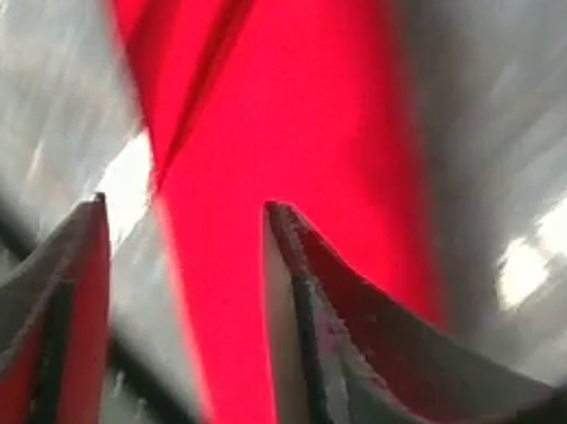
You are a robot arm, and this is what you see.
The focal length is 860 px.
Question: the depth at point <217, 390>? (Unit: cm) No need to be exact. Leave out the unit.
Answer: 27

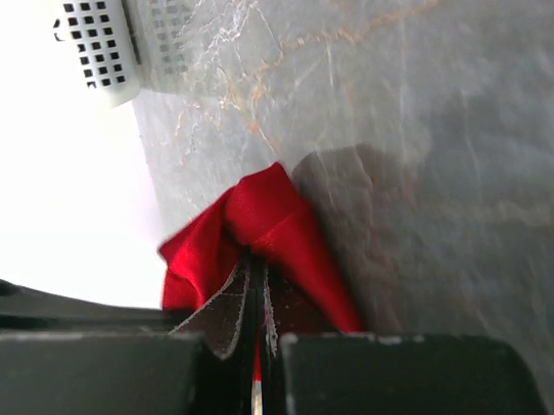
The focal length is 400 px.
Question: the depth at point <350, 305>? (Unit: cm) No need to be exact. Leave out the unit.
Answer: 12

